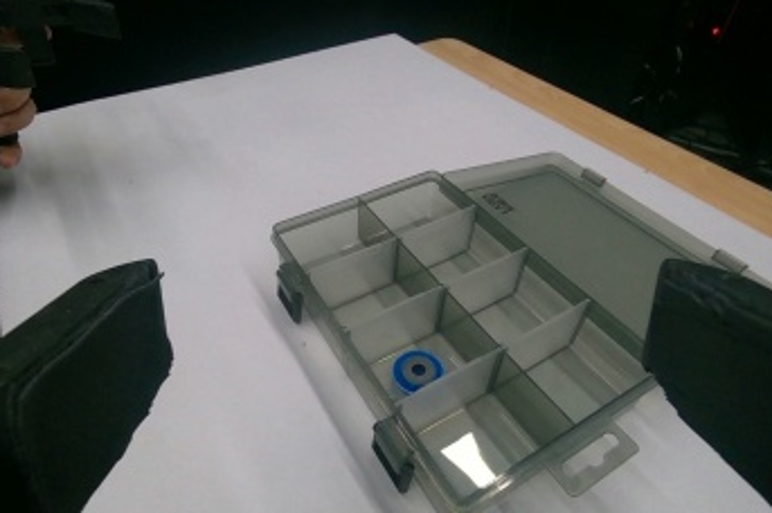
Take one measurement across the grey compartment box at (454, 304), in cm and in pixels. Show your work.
Physical span ≈ 20.9 cm
Endpoints: (303, 214), (624, 406)
Span in pixels = √((624 − 303)² + (406 − 214)²) = 374 px
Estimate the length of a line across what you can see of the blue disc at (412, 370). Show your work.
Physical span ≈ 2.9 cm
Endpoints: (394, 380), (438, 357)
Span in pixels = √((438 − 394)² + (380 − 357)²) = 50 px
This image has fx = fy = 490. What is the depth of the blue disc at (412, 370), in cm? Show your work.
Distance from the camera = focal length × physical span ÷ span in pixels = 490 × 2.9 ÷ 50 = 28.4 cm
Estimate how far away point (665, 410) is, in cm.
26.4
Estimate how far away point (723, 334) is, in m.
0.069
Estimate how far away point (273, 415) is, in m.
0.263
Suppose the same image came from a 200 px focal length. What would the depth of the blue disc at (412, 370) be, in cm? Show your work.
Distance from the camera = focal length × physical span ÷ span in pixels = 200 × 2.9 ÷ 50 = 11.6 cm
